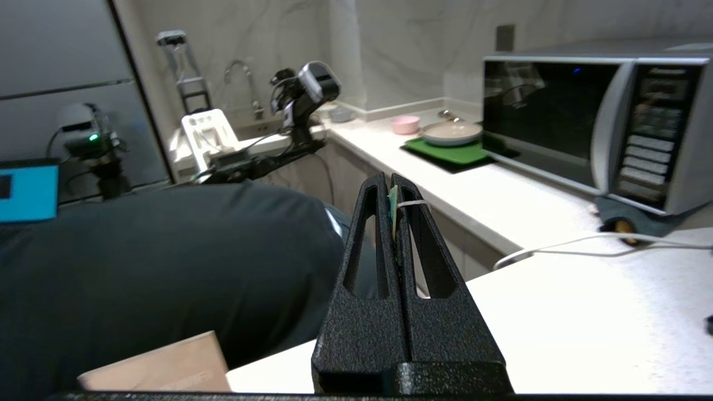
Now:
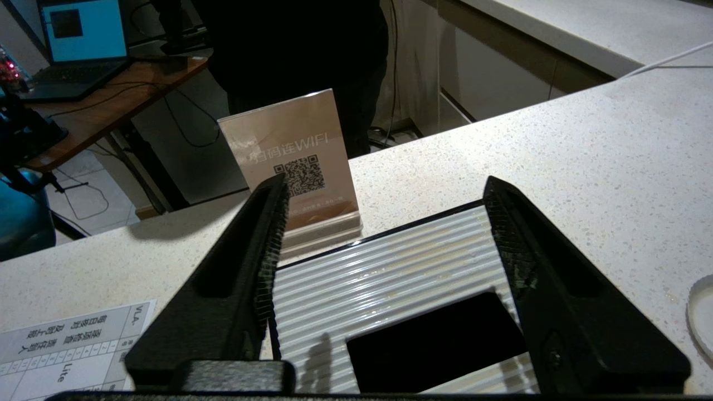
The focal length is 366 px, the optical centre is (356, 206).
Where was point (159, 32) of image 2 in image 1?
[96, 194]
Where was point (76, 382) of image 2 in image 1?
out of view
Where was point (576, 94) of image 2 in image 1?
[472, 283]
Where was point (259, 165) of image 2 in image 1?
out of view
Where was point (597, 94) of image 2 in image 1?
[490, 283]
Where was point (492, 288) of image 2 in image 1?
out of view
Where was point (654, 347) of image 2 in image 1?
on the gripper
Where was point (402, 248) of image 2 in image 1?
out of view
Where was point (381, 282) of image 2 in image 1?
out of view
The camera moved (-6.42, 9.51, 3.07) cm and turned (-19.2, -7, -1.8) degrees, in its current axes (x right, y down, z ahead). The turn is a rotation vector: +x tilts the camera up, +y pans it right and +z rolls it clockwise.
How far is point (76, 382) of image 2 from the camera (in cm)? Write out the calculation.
Match in image 1: out of view, so can't triangulate
Depth ≈ 32.4 cm
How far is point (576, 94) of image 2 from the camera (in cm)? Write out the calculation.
Match in image 1: (472, 283)
Lens distortion: small
Without the rotation = (472, 283) rotated by (19.2, 7, 1.8) degrees = (521, 164)
Parallax in y = 164 − 94 = 70 px
Pixels from centre = 164 − 206 = -42 px
Depth = (focal length × move down − pixels from centre × move ahead) / parallax = (366 × 9.51 − (-42) × 3.07) / 70 = (3480.66 − (-128.94)) / 70 = 3609.6 / 70 = 51.6 cm
